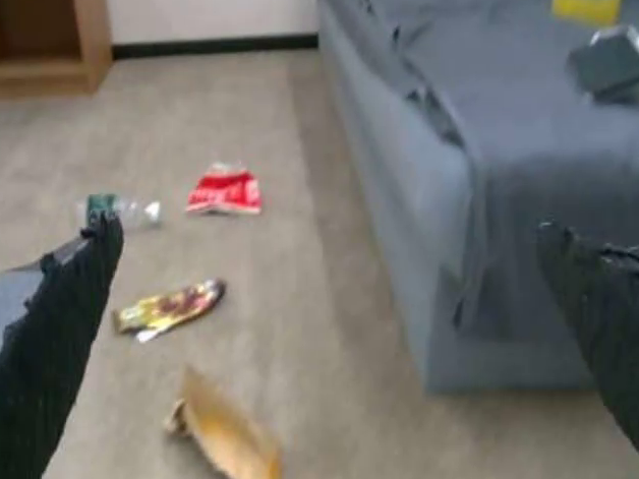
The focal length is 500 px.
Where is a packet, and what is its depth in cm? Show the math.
Location: (226, 191)
Edges: (194, 188), (260, 189)
Span in the image = √((260 − 194)² + (189 − 188)²) = 66 px
Actual span ≈ 15.5 cm
Distance = focal length × actual span ÷ span in the image = 500 × 15.5 ÷ 66 = 117.4 cm
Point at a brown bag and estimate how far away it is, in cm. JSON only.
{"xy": [226, 450], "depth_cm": 65.1}
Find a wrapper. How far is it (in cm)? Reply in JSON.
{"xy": [168, 309], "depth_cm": 87.7}
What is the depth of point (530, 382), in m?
0.746
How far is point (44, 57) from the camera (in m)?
1.773
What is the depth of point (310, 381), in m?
0.775
